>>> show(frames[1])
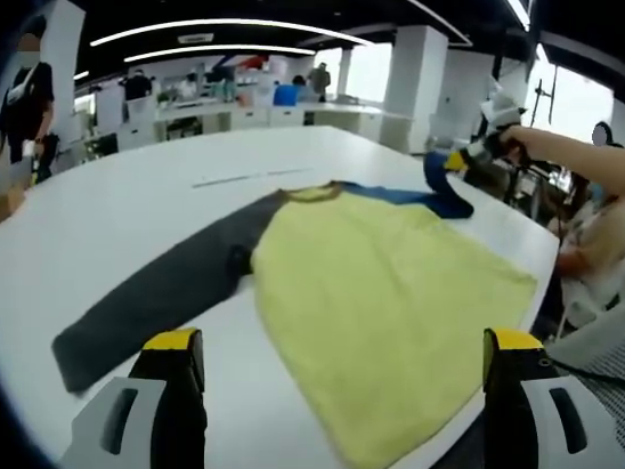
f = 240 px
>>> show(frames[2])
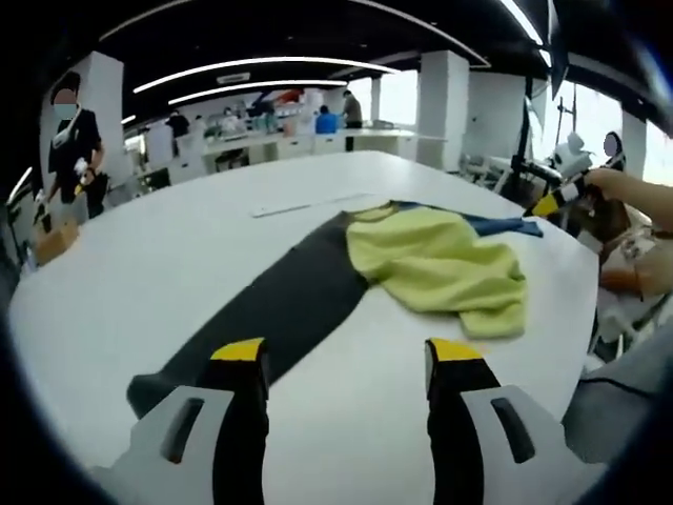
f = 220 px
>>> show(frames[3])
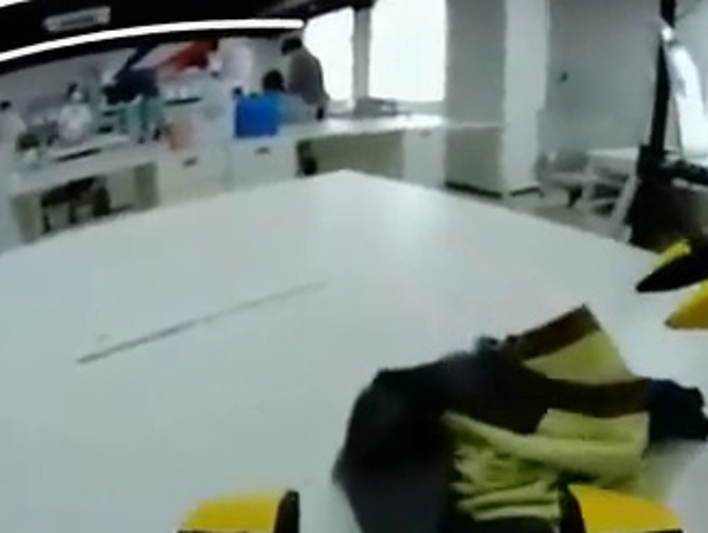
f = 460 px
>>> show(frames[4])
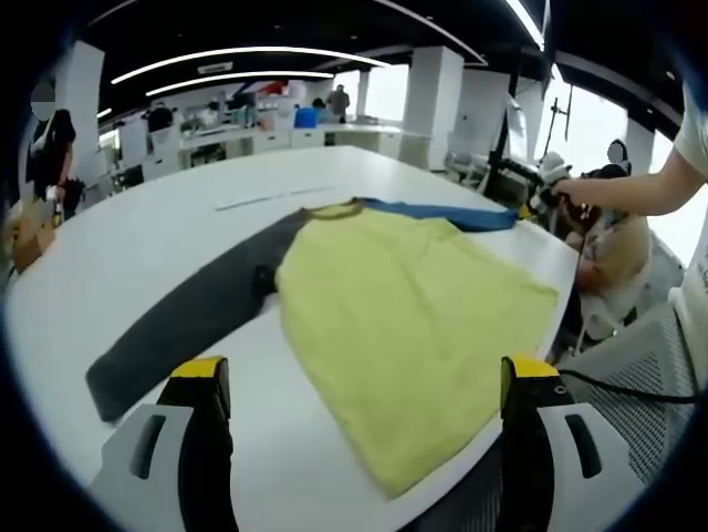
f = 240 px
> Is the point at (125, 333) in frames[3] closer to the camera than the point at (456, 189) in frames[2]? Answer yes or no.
Yes.
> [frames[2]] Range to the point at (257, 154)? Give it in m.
4.101 meters.
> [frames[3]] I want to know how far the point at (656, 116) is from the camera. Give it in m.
0.718 meters.
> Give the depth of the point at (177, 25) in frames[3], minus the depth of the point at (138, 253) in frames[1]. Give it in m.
5.315 meters.
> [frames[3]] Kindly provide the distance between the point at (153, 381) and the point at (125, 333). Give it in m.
0.107 meters.
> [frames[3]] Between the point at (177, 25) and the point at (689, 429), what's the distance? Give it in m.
7.018 meters.
